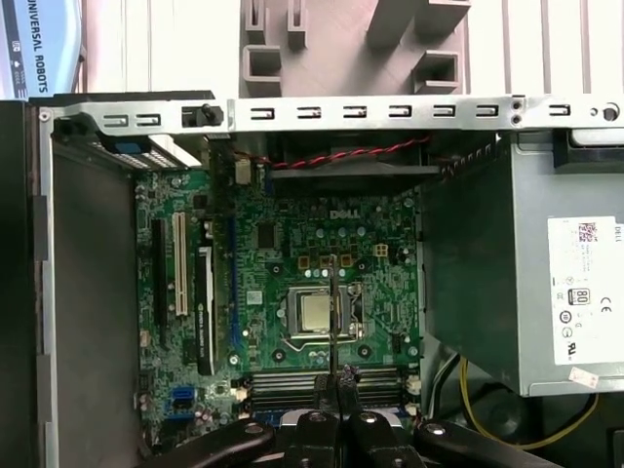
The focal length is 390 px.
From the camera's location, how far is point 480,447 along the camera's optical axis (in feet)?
0.322

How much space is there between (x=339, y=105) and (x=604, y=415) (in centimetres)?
27.9

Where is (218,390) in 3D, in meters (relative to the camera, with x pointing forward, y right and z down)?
(0.332, -0.081, 0.131)

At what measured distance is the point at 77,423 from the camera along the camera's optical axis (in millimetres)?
238

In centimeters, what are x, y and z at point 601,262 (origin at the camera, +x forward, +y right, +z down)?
(20.4, 15.4, 1.3)

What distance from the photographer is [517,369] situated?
20.4 cm

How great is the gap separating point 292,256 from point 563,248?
203 mm

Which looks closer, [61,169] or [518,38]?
[61,169]

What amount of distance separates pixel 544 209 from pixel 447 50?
222mm

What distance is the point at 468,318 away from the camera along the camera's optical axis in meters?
0.262

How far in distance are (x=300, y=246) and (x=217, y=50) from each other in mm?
196

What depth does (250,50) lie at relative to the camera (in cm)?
31.1

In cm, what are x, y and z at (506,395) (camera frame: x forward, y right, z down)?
(35.4, 18.0, 14.5)

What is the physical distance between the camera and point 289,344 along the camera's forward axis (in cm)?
33.4

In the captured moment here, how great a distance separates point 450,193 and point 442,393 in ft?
0.605

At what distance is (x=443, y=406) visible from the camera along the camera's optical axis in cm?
34.8

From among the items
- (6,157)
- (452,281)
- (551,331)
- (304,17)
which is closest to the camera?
(6,157)

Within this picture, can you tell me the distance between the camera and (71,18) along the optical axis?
1.032 feet

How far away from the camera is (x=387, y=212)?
1.128ft

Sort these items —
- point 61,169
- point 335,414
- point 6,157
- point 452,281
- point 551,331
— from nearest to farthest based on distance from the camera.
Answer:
point 335,414 → point 6,157 → point 551,331 → point 61,169 → point 452,281

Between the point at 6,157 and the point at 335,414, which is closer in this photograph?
the point at 335,414

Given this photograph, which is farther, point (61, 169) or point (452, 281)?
point (452, 281)

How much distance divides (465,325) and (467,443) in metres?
0.180
